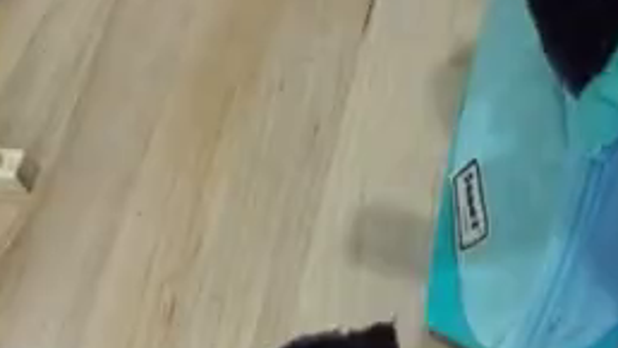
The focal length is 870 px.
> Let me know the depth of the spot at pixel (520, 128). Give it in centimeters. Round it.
30 cm
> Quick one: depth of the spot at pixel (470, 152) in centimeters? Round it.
33 cm
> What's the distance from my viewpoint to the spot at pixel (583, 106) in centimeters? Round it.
26 cm
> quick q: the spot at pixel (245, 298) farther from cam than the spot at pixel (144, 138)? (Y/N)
N
